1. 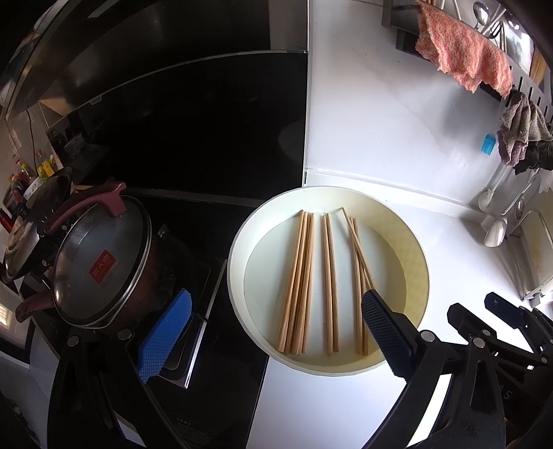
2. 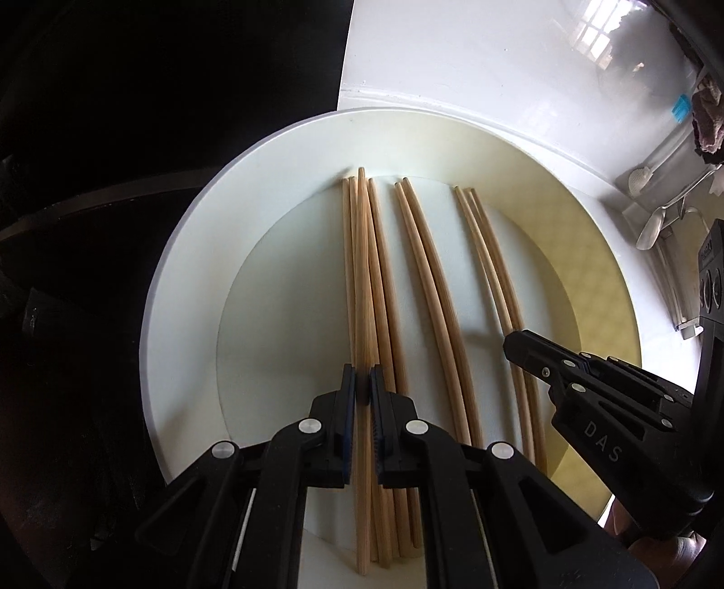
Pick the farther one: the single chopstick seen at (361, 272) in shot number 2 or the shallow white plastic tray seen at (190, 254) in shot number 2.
single chopstick
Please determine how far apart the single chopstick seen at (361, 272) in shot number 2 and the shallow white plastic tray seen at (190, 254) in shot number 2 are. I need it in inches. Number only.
3.4
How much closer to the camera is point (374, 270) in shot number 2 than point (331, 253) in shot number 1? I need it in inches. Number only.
6.7
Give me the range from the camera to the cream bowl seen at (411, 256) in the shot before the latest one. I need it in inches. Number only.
11.3
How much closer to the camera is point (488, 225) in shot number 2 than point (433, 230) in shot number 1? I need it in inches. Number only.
7.7
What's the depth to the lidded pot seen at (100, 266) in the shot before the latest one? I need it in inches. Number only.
6.4
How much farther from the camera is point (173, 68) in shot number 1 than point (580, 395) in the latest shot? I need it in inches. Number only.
5.6
